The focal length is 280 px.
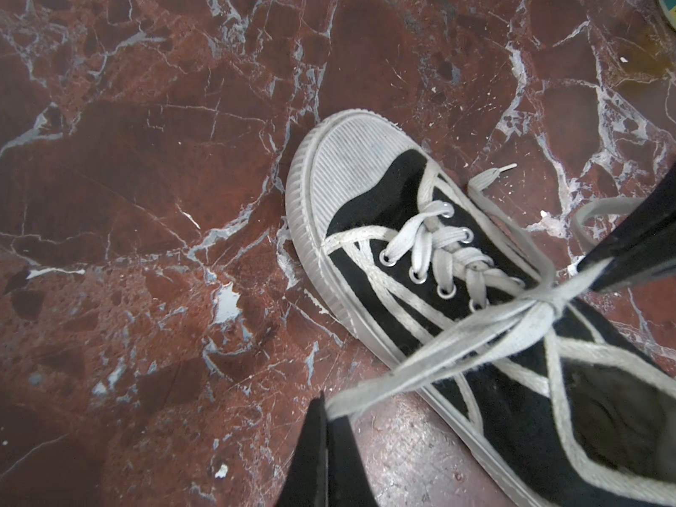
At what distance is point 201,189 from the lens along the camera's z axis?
17.2 cm

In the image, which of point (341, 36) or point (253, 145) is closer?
point (253, 145)

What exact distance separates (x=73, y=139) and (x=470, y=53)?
292 millimetres

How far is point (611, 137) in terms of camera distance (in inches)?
9.63

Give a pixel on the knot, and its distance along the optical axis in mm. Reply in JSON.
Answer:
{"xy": [550, 298], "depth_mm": 104}

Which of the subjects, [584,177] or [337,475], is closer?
[337,475]

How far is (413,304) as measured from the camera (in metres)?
0.132

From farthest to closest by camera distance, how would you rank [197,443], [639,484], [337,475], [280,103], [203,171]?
[280,103], [203,171], [197,443], [639,484], [337,475]

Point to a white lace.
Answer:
[451,347]

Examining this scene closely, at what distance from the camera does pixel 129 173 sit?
16.6cm

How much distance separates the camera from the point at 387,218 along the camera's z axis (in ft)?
0.491

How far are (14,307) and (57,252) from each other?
3.1cm

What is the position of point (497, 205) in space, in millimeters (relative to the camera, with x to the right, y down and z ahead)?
(115, -33, 209)

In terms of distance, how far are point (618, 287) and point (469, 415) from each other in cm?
7.5

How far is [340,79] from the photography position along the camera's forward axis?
8.21 inches

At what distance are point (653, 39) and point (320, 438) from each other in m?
0.442

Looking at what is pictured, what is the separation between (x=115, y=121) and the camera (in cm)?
17.1

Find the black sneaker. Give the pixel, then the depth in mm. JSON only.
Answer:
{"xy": [385, 205], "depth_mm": 152}

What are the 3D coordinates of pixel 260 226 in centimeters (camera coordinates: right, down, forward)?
(-4.8, -1.6, 17.4)

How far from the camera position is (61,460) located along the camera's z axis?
0.431 feet
